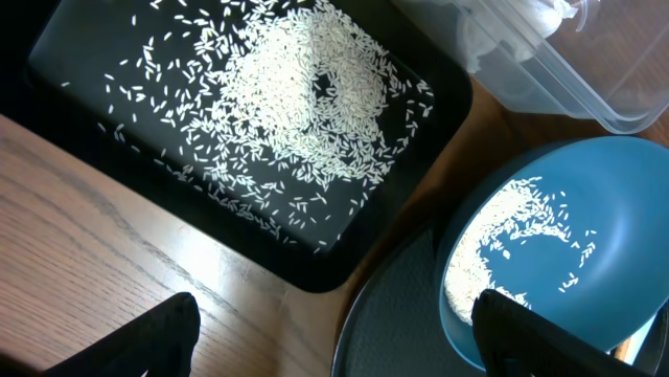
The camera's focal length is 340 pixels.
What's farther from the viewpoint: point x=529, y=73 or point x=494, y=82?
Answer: Point x=494, y=82, by depth.
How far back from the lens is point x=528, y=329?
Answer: Close to 7.0 cm.
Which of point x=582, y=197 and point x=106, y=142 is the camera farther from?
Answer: That's point x=582, y=197.
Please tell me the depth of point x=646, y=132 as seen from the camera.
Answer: It's 30.0 cm away.
